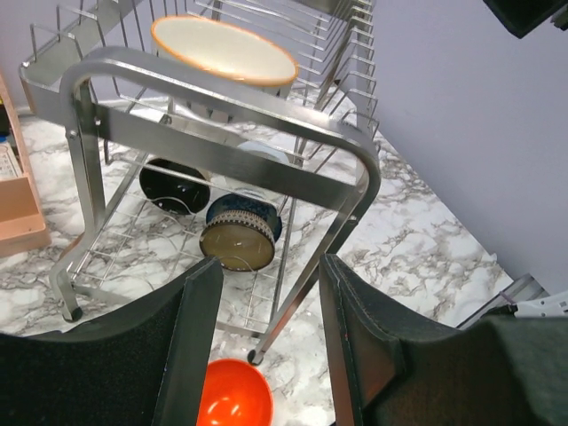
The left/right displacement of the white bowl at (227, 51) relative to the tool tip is 1.4 inches to the left.
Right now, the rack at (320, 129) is 3.4 inches from the gripper tips.
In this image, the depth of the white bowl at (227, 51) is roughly 10.1 inches.
